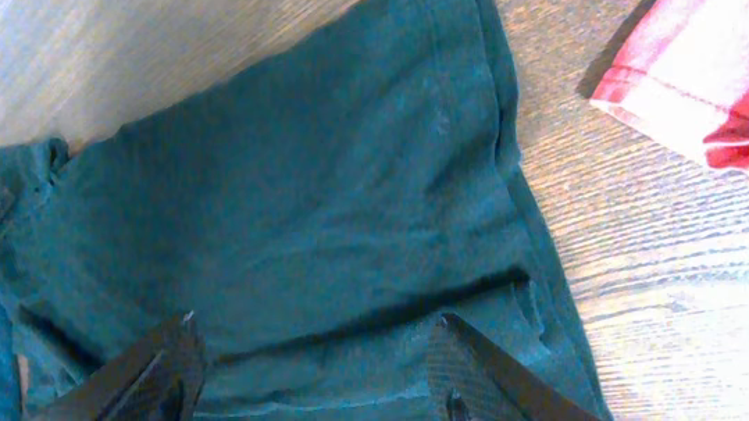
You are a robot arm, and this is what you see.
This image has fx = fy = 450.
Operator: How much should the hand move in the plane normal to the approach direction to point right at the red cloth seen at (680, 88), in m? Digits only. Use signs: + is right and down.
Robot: (+0.138, -0.029)
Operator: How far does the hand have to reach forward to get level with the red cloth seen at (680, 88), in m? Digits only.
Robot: 0.095
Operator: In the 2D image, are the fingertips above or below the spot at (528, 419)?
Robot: Above.
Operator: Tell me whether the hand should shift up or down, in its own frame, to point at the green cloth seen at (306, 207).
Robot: down
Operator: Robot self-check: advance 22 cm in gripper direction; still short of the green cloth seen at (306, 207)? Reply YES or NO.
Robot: NO.
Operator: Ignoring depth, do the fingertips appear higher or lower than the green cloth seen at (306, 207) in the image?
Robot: Lower.
